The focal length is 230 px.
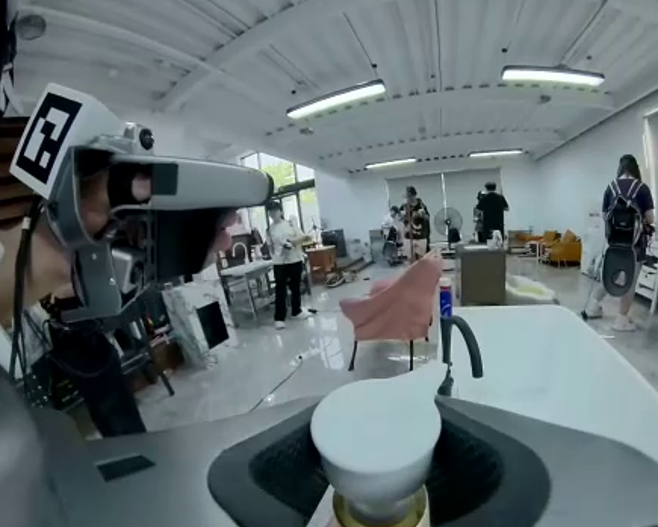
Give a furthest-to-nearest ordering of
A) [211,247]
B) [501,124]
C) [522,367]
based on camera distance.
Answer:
[501,124]
[522,367]
[211,247]

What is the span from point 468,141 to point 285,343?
5147mm

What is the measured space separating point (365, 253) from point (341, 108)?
3.933 metres

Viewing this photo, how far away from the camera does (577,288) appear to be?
6.818 feet

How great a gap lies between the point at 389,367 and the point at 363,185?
17.087 ft

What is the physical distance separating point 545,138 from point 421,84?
3.300 m

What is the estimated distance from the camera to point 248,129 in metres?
3.377

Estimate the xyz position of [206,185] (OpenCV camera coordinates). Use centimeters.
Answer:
(-8.0, -5.0, 14.3)

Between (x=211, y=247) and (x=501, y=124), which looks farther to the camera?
(x=501, y=124)

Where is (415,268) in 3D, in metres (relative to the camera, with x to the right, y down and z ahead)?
(0.523, 0.029, 1.324)

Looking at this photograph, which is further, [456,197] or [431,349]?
[456,197]

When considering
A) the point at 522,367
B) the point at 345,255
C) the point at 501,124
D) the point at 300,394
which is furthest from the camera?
the point at 345,255

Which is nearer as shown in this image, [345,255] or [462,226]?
[462,226]

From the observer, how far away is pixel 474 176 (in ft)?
15.980

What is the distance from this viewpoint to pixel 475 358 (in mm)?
398

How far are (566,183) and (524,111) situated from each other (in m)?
2.160

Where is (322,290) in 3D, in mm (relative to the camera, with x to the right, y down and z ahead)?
(-124, 502, 4370)

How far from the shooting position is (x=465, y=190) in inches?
198.61

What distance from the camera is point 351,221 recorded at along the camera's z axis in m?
6.411

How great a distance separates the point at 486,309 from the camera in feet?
3.459

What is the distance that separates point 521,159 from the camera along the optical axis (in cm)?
425.9

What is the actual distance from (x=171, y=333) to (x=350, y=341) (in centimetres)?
193.0

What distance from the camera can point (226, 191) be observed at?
0.148 meters
